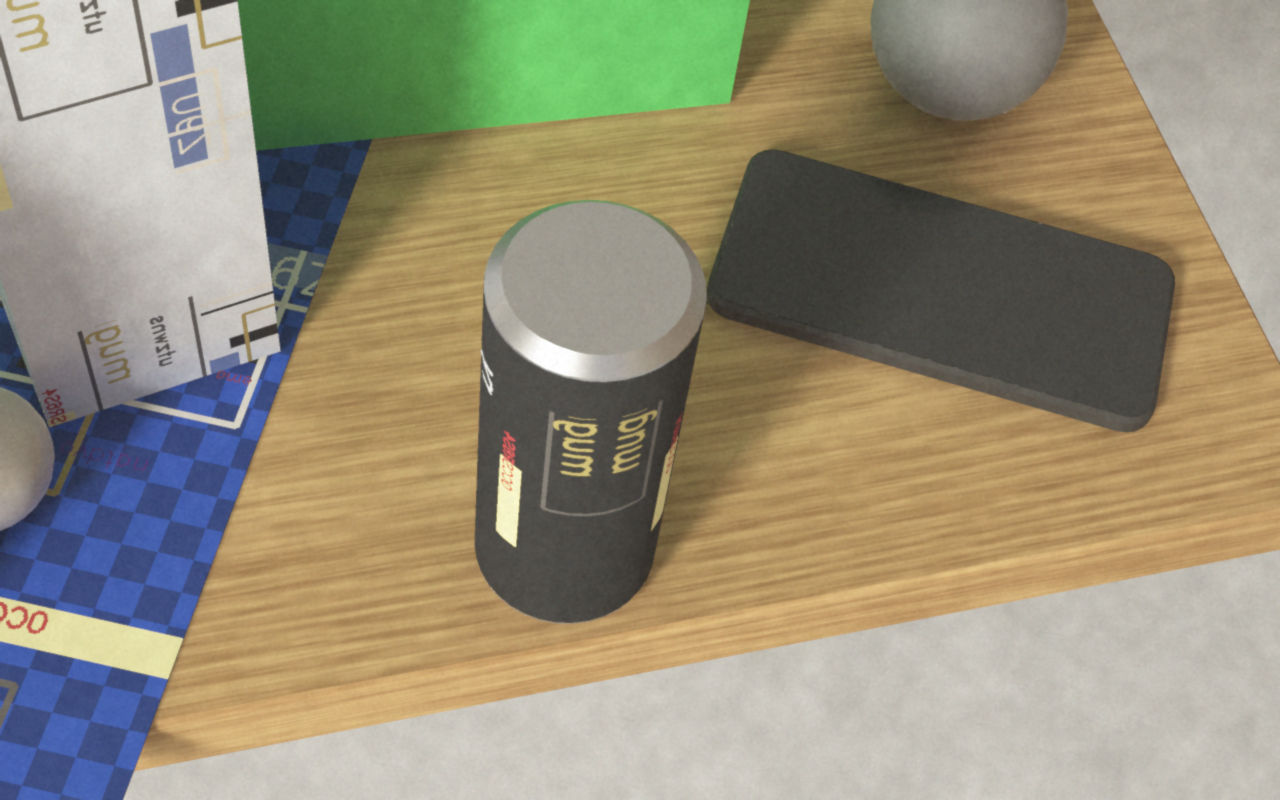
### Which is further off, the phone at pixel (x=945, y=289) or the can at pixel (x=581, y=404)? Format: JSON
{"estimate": "phone"}

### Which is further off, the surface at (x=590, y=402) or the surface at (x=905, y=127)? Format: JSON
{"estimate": "surface at (x=905, y=127)"}

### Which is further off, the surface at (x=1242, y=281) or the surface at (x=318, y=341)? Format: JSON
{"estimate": "surface at (x=1242, y=281)"}

